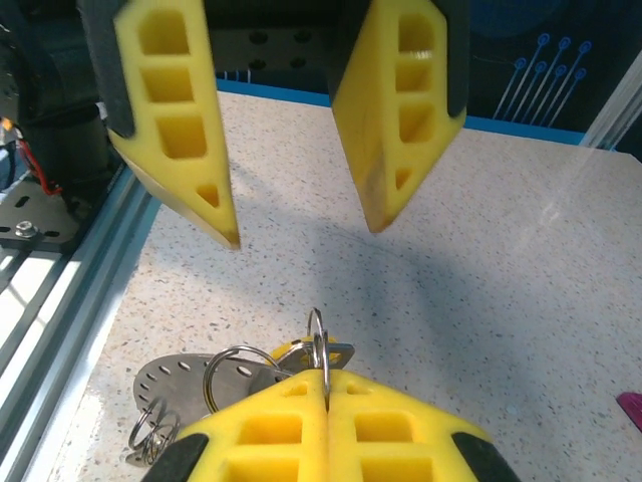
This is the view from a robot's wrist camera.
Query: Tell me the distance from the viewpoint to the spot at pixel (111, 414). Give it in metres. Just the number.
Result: 0.226
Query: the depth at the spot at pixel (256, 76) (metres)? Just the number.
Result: 0.622
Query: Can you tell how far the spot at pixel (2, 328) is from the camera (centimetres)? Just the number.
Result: 25.4
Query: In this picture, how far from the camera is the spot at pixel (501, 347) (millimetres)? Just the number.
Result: 312
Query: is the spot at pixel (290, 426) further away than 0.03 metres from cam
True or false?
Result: True.
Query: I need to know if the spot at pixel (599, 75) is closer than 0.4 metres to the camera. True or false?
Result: False.
